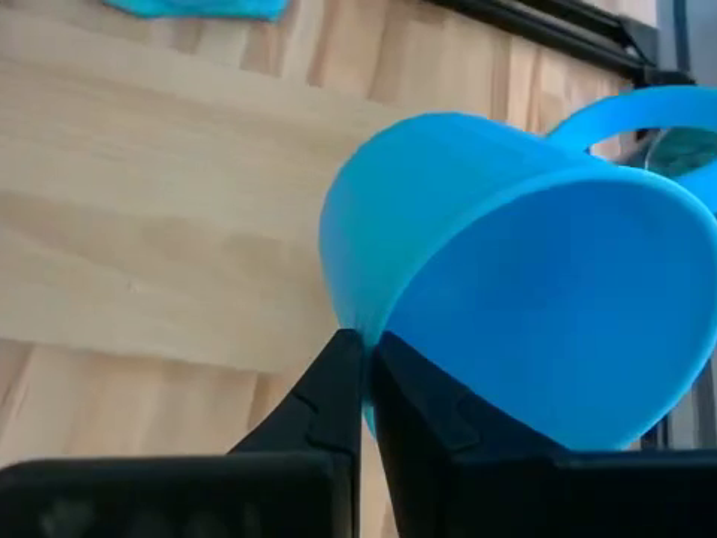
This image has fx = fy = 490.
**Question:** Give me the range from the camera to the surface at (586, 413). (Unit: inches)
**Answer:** Approx. 5.5 in.

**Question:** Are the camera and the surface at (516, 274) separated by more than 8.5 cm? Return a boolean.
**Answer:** True

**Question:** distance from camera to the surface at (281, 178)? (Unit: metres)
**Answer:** Approx. 0.308 m.

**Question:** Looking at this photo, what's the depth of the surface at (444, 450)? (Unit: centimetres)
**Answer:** Approx. 6.4 cm.

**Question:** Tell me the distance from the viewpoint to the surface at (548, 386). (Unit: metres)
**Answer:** Approx. 0.147 m.

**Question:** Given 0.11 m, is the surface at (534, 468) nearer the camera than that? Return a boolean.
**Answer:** True

